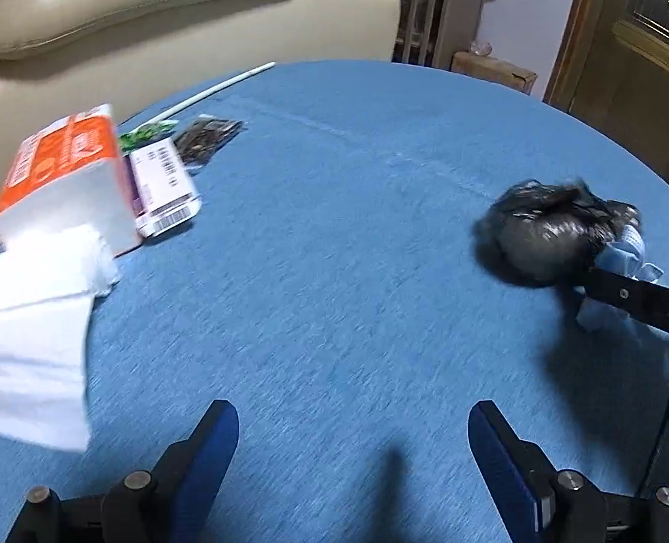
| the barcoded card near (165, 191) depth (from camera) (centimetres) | 24.3 |
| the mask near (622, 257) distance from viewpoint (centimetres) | 17.4 |
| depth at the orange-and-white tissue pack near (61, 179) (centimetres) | 16.8 |
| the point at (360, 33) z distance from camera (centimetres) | 68.3 |
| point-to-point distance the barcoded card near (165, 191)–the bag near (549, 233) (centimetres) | 25.6 |
